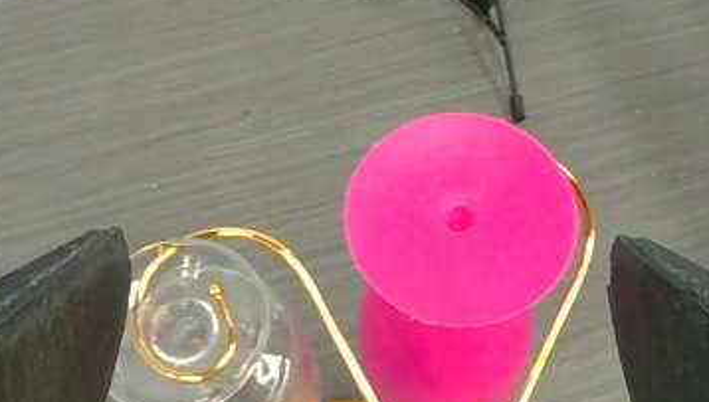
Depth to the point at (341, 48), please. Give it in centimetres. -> Roughly 73.0 centimetres.
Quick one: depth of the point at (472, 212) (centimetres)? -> Roughly 28.2 centimetres.
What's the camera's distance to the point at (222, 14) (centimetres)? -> Roughly 74.8 centimetres.
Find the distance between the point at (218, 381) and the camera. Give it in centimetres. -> Roughly 27.5 centimetres.
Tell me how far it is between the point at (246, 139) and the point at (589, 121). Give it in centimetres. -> Roughly 27.9 centimetres.
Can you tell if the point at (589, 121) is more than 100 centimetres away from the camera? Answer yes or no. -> No.
